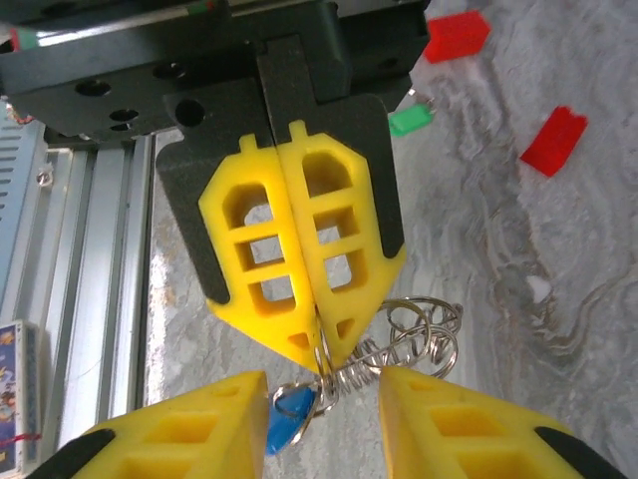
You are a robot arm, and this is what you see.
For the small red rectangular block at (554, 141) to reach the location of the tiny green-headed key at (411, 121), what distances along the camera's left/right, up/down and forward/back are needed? Left 12.1 cm; up 2.3 cm; forward 2.0 cm.
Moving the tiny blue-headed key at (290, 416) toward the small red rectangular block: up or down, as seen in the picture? Up.
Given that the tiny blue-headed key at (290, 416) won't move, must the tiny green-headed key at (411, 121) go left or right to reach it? Left.
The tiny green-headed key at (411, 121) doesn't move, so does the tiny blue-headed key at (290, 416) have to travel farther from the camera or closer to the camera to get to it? Farther.
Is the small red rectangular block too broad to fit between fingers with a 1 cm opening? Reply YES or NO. YES.
